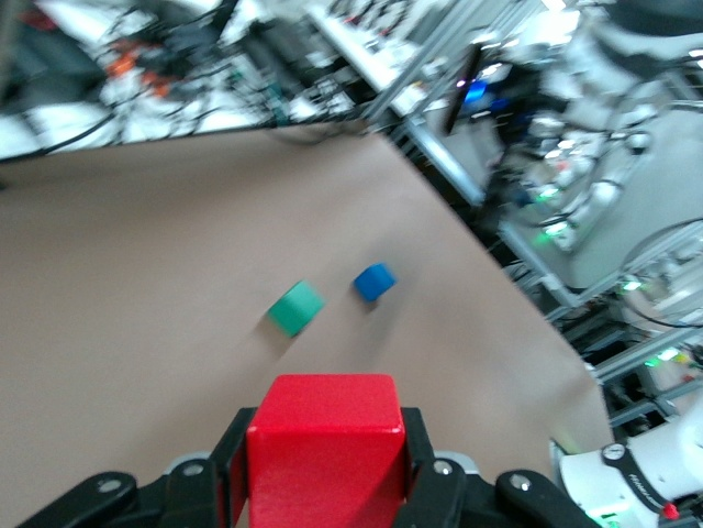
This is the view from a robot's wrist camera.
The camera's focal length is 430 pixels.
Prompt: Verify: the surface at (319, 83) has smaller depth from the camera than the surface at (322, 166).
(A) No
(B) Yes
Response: (A) No

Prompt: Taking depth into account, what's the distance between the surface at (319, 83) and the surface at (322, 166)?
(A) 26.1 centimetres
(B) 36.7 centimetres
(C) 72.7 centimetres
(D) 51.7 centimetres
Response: (B) 36.7 centimetres

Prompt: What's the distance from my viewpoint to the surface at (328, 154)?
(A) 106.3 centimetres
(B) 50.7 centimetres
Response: (A) 106.3 centimetres

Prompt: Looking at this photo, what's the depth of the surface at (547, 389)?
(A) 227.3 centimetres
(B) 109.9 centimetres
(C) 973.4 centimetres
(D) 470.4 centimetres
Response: (B) 109.9 centimetres

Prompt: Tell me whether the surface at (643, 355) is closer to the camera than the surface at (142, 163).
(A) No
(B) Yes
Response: (A) No

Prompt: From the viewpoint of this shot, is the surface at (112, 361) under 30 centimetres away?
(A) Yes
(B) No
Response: (B) No

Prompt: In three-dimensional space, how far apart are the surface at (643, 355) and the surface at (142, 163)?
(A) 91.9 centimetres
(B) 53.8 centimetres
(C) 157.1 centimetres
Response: (C) 157.1 centimetres

